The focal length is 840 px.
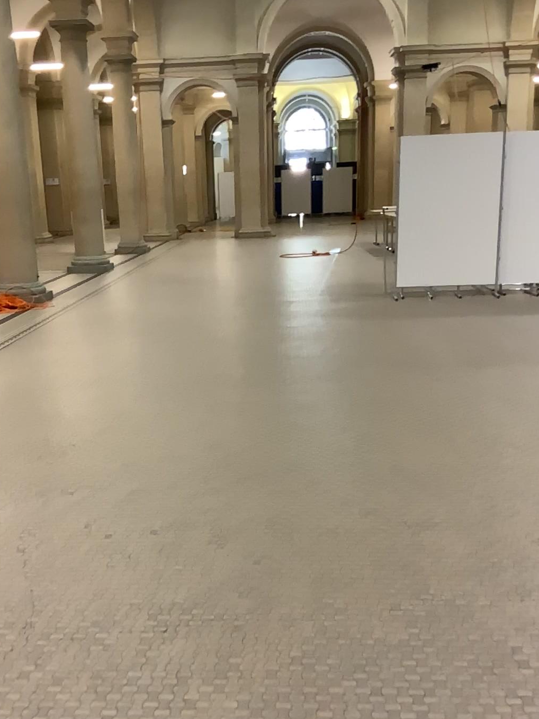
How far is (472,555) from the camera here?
3394 mm

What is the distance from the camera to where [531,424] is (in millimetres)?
5013

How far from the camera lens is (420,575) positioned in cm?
323

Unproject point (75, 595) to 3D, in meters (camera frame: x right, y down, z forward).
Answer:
(-0.73, 0.89, 3.12)

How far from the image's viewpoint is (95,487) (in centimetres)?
422

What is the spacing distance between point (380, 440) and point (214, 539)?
1.54 meters

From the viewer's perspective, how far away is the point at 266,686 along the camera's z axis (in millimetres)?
2526

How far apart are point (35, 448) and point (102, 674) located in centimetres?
245

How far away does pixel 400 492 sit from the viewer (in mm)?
4079

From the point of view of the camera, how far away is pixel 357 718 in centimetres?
237

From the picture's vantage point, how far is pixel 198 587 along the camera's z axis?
317cm

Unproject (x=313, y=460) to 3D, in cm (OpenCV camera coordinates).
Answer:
(24, 55, 455)

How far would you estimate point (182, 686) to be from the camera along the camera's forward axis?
8.30 feet

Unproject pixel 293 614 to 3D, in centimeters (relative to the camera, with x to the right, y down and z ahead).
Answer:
(9, 90, 295)
